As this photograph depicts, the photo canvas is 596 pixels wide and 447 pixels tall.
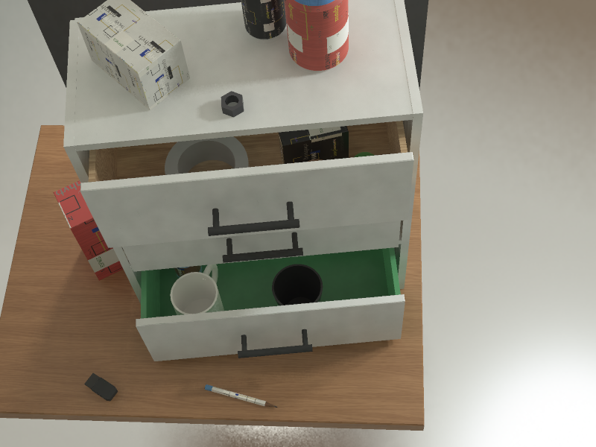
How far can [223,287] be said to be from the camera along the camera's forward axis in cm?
156.6

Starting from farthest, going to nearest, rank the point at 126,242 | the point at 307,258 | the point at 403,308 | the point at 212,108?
the point at 307,258 → the point at 403,308 → the point at 126,242 → the point at 212,108

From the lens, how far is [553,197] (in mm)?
2642

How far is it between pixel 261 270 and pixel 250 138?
32.8 cm

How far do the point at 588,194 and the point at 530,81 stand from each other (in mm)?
411

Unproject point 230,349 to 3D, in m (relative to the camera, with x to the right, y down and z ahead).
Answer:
(-0.106, 0.199, 1.492)

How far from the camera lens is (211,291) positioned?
1515 mm

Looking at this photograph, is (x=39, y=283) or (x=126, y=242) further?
(x=39, y=283)

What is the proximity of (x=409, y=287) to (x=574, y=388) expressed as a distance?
1006 millimetres

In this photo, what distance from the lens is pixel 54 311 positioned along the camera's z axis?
157.8 cm

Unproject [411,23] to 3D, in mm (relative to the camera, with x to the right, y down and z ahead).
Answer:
(206, -363, 1718)

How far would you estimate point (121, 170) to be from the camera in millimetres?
1300

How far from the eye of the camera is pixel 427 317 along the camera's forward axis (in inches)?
97.96

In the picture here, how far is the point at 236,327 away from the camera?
55.71 inches

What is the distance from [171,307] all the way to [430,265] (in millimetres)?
1155

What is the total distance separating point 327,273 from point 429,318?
0.98 m

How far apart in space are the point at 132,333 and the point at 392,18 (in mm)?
686

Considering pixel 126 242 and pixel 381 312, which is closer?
pixel 126 242

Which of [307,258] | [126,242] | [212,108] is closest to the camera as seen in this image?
[212,108]

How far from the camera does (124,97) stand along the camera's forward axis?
116.0 centimetres

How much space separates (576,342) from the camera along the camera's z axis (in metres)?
2.43

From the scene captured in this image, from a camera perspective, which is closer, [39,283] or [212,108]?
[212,108]

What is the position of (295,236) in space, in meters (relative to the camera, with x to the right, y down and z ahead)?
(-0.004, 0.018, 1.334)
